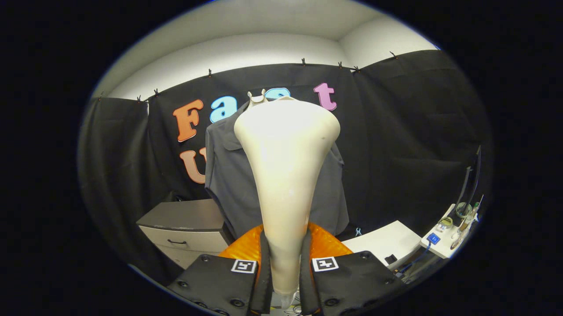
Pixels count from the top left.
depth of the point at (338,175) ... 0.442m
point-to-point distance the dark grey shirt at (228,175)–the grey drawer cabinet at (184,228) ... 0.321m
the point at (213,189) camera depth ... 0.405m
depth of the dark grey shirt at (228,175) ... 0.433m
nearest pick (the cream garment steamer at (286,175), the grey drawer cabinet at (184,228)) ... The cream garment steamer
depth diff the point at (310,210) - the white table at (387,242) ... -0.114m
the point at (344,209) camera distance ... 0.486m
